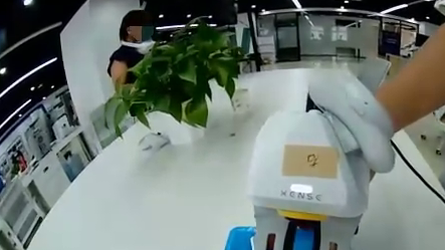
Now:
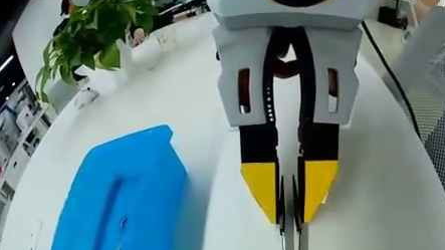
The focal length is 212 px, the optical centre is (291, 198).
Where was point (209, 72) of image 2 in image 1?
hidden
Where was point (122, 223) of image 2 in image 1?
out of view
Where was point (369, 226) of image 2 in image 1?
out of view
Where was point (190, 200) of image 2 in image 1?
out of view
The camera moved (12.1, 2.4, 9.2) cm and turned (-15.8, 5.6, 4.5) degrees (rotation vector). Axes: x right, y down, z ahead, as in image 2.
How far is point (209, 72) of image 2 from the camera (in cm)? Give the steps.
Same point in image 1: hidden, so can't triangulate
Depth ≈ 29.6 cm
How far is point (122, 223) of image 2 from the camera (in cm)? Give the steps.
Same point in image 1: out of view, so can't triangulate
Depth ≈ 15.1 cm
